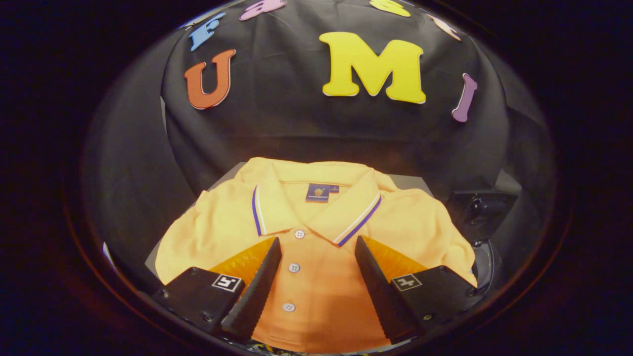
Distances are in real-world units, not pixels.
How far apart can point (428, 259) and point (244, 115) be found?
0.684 meters

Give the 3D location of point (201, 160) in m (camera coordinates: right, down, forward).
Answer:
(-0.627, -0.119, 0.651)

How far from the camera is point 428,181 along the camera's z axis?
0.692 meters

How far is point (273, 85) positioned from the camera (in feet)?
1.435

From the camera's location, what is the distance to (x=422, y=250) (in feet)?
0.396

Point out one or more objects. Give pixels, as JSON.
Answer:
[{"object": "orange polo shirt", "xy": [316, 237]}]

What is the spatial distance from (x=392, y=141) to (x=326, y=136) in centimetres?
25.8

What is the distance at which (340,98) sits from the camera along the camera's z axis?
1.529 ft

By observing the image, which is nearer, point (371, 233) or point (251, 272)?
point (251, 272)

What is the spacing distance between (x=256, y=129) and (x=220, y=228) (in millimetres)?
517

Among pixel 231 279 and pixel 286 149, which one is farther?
pixel 286 149

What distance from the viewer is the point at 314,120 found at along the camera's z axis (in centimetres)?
52.6

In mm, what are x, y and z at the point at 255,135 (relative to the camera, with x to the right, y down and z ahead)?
(-261, -203, 575)

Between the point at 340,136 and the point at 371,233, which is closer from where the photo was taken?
the point at 371,233

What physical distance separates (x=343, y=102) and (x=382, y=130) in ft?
0.605

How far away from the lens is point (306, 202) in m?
0.190

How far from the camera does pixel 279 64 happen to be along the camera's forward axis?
0.380 m

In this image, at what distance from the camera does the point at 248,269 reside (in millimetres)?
83
